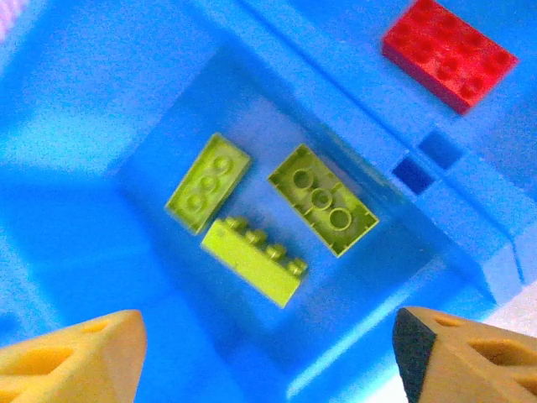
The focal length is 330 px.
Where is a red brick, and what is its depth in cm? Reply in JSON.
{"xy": [449, 52], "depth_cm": 17.8}
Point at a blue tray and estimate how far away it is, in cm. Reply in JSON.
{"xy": [93, 110], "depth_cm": 20.1}
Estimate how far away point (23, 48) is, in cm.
14.9
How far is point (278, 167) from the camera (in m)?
0.204
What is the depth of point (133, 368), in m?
0.086
